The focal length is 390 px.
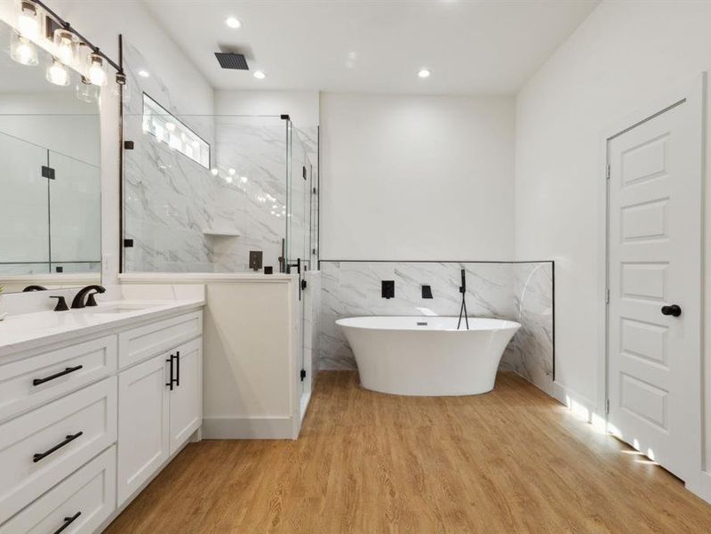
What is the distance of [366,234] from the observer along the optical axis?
13.4 feet

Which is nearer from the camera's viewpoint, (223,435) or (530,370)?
(223,435)

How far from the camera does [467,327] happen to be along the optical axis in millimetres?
3756

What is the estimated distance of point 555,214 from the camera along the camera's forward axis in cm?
322

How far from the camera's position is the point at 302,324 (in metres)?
2.96

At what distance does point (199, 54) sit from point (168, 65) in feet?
1.18

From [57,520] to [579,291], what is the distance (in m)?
3.13

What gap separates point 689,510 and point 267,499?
6.15 ft

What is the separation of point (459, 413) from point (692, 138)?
2.15m

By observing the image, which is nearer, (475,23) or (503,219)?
(475,23)

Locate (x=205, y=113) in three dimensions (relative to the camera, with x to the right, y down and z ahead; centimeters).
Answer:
(-145, -149, 379)

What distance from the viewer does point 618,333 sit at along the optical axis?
2.40 m

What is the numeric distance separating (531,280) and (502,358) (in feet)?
3.01

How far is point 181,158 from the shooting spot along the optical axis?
125 inches

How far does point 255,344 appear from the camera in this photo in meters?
2.38

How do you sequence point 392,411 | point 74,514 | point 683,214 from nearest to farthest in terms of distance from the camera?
1. point 74,514
2. point 683,214
3. point 392,411

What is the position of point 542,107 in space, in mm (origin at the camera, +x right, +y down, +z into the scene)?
(1718, -1463, 3491)

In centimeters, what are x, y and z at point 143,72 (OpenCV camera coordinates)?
(-148, -136, 274)

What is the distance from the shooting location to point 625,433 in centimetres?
232

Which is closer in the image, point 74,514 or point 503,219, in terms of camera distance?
point 74,514

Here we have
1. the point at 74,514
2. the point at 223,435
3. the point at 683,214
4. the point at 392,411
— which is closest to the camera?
the point at 74,514

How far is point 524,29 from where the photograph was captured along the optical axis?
294 cm

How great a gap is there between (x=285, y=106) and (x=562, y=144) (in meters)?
2.65
